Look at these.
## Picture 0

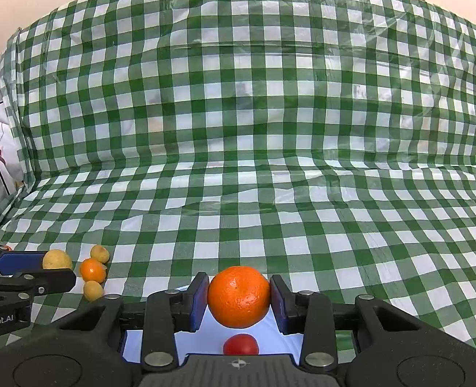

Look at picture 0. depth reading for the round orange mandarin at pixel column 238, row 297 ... 4.8 inches.
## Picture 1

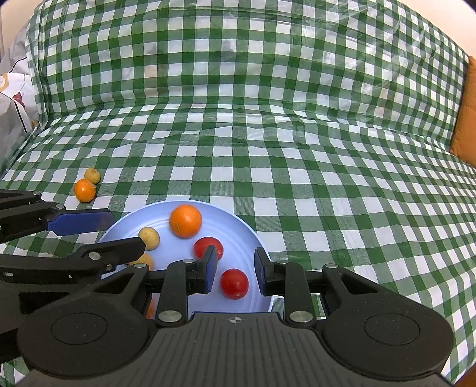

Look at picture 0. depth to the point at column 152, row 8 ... 17.8 inches.
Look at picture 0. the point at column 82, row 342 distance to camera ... 2.1 inches.
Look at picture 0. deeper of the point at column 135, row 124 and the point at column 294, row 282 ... The point at column 135, row 124.
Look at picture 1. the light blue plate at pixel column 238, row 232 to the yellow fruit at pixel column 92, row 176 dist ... 10.0 inches.
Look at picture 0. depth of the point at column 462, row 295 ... 10.3 inches.
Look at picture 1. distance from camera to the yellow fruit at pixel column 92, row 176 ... 12.2 inches.
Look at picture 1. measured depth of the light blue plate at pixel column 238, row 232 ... 10.2 inches.
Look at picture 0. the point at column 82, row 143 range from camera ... 21.4 inches.
